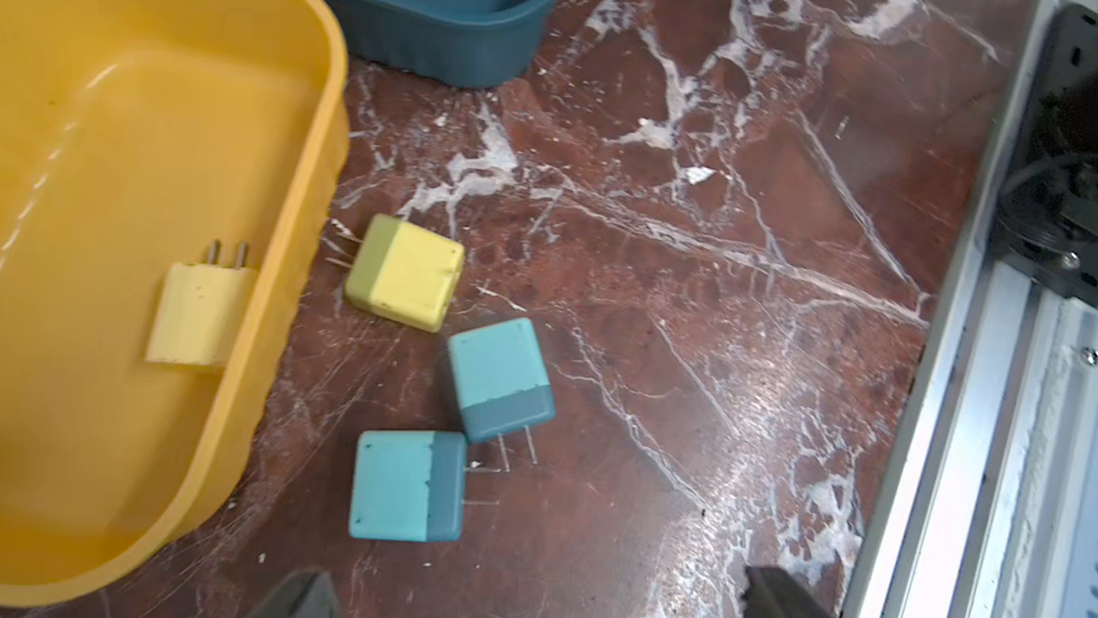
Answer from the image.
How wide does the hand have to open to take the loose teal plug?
It's about 4.2 cm across.
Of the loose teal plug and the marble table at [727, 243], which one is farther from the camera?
The marble table is further away.
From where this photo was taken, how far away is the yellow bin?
Roughly 25.4 cm from the viewpoint.
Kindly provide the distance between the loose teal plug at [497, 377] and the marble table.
Estimated: 15.1 cm.
